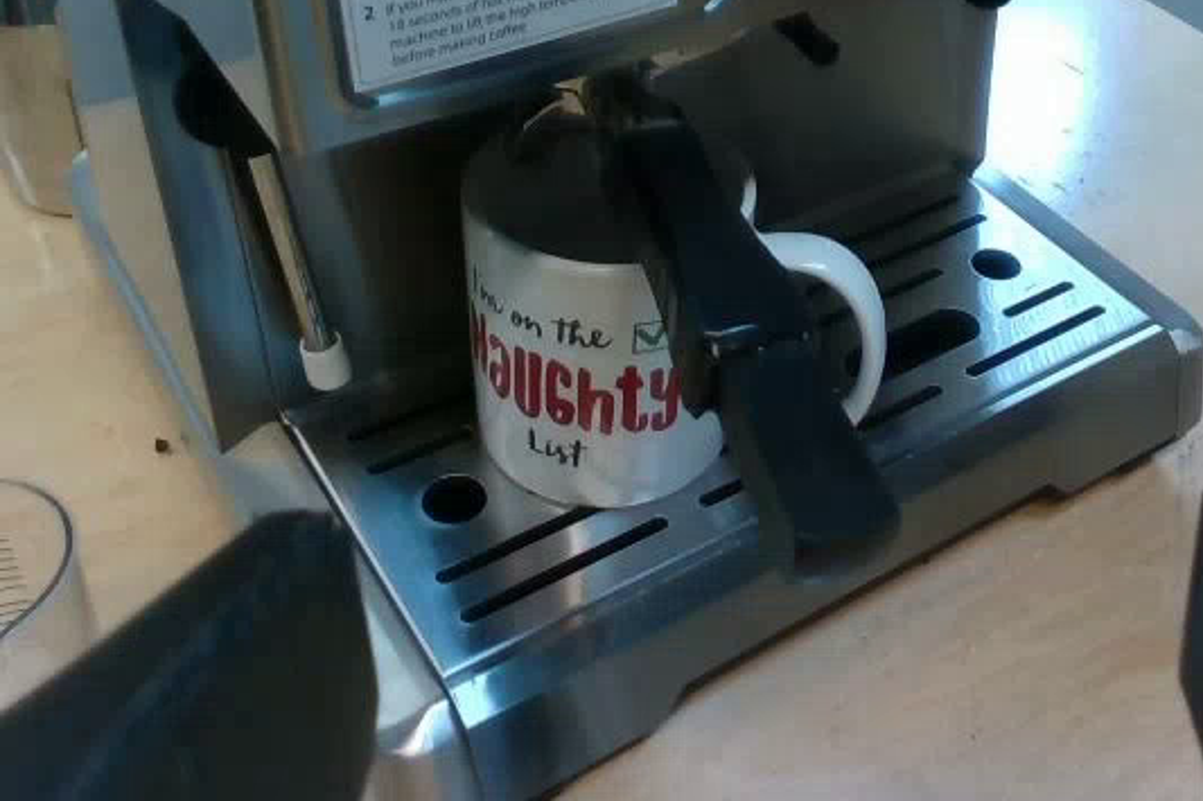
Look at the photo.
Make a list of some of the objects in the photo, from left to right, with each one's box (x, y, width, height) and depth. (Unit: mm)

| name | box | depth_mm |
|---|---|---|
| clear measuring glass | [0, 478, 95, 233] | 307 |
| white mug | [463, 138, 424, 370] | 370 |
| black portafilter | [582, 72, 319, 508] | 259 |

